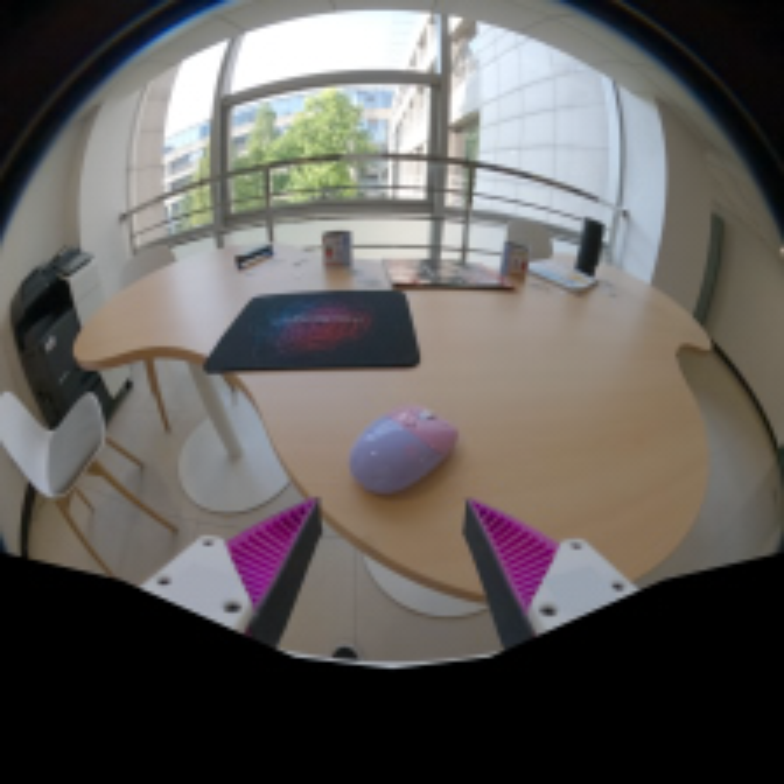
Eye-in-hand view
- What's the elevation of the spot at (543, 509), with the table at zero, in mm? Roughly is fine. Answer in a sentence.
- It's 0 millimetres up.
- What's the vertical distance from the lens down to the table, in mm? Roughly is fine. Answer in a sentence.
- The camera is at 219 millimetres.
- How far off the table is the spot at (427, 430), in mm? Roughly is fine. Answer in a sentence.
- It's 35 millimetres up.
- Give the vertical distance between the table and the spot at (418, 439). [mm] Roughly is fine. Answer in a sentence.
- Its height is 34 millimetres.
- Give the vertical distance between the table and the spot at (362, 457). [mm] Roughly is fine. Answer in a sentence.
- Its height is 28 millimetres.
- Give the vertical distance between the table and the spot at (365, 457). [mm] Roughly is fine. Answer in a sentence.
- Its height is 29 millimetres.
